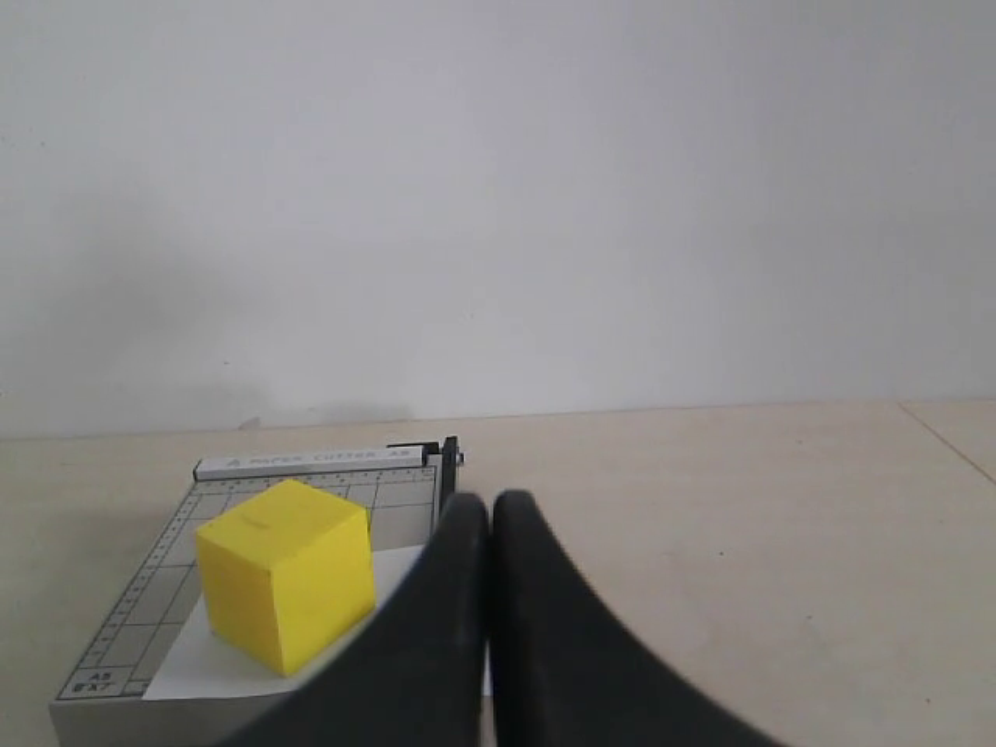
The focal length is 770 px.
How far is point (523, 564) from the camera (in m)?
0.09
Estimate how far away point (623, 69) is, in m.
0.61
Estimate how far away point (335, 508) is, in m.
0.40
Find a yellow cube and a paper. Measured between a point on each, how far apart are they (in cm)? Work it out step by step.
Yellow cube: at (285, 561), depth: about 35.7 cm
Paper: at (203, 668), depth: about 37.9 cm
Offset in the image plane: about 7.4 cm
Depth offset = 37.9 - 35.7 = 2.2 cm
Straight-line distance = sqrt(offset in the image plane^2 + depth offset^2) = sqrt(7.4^2 + 2.2^2) = 7.7 cm
